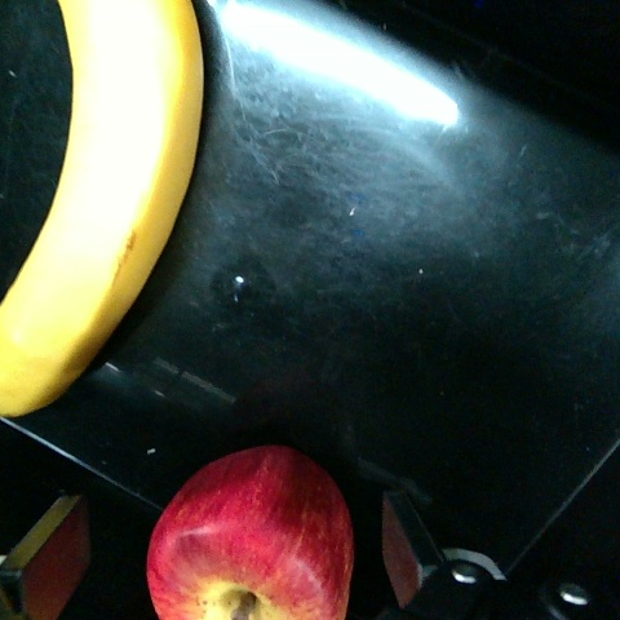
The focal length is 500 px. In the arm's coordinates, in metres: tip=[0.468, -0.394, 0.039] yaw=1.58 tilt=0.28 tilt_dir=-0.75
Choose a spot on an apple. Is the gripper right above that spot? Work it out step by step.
Apple: pixel (251, 532)
Where the gripper would land: (238, 504)
Gap right in the image ≈ 0.008 m
Gap up in the image ≈ 0.002 m
Image right, in the arm's axes = (cos(yaw), sin(yaw)) = (cos(1.58), sin(1.58)) = (-0.009, 1.000)
Image up, in the arm's axes = (-sin(yaw), cos(yaw)) = (-1.000, -0.009)
Move = gap right × image right + gap up × image up = 0.008 × (-0.009, 1.000) + 0.002 × (-1.000, -0.009) = (-0.002, 0.008) m
Goal = tip + move = (0.468, -0.394) + (-0.002, 0.008) = (0.466, -0.386) m
Length of the move = √((-0.002)² + 0.008²) = 0.008 m
Lined up (within 0.02 m)? 0.008 < 0.02, so yes
